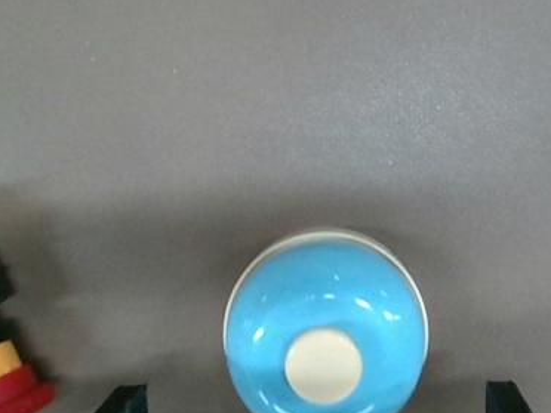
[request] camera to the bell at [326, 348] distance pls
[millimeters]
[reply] Its depth is about 154 mm.
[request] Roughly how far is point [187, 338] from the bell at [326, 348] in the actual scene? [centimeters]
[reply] Best guess: 6 cm.
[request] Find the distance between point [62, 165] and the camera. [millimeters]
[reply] About 195 mm from the camera.
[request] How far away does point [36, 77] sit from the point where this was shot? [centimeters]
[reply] Point [36, 77] sits about 19 cm away.
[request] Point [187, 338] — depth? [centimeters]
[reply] Point [187, 338] sits about 19 cm away.
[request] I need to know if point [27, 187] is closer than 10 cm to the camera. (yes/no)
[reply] No.
